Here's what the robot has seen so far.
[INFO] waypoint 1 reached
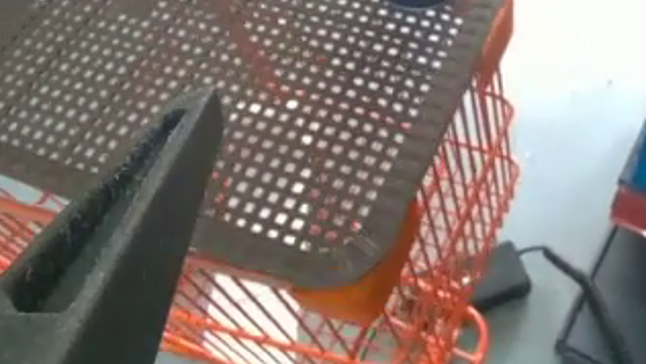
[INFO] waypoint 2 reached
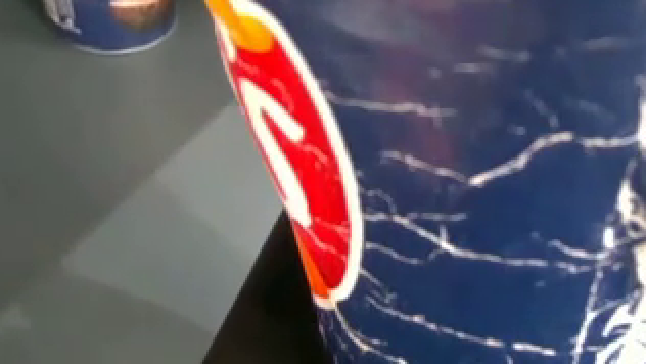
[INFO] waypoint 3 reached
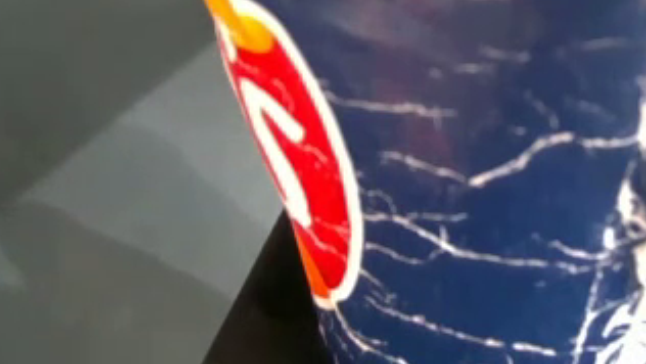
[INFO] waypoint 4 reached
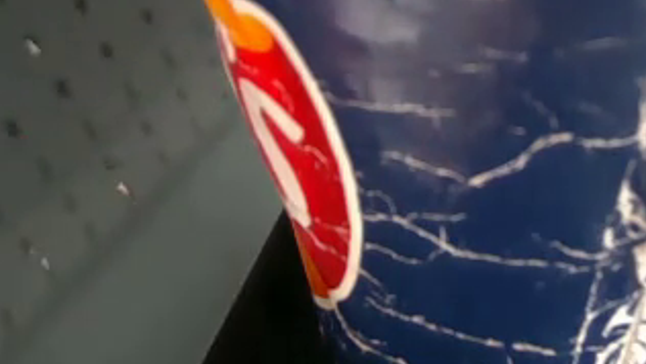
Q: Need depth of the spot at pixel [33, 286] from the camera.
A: 32.2 cm
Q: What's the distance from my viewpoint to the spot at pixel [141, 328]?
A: 32.3 cm
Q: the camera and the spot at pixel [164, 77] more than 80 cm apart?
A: no
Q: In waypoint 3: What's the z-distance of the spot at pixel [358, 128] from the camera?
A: 5.0 cm
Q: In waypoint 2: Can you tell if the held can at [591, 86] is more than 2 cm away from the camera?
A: yes
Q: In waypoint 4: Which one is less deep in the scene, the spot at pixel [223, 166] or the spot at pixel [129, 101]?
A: the spot at pixel [129, 101]
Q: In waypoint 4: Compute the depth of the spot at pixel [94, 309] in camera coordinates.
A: 33.2 cm
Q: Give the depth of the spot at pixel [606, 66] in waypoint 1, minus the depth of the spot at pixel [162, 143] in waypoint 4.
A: 102.8 cm
